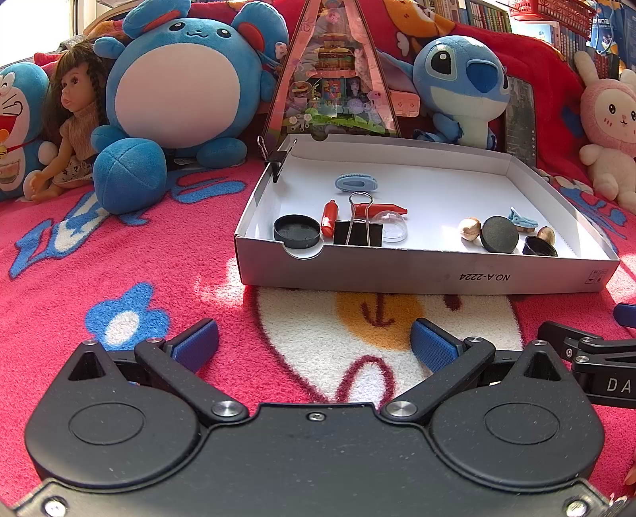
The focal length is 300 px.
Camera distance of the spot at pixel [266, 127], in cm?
Maybe 34.6 cm.
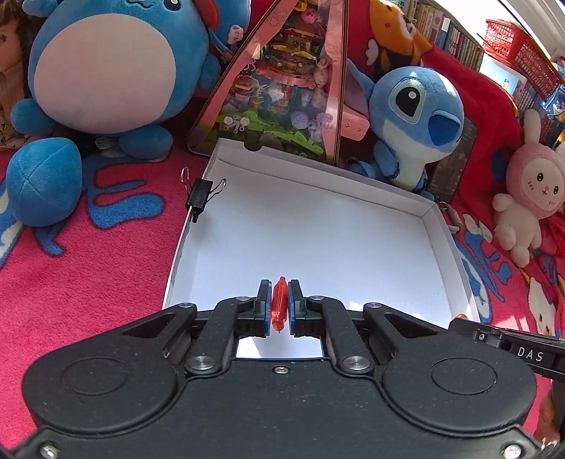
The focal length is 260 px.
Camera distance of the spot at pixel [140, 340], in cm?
Maybe 6.4 cm.
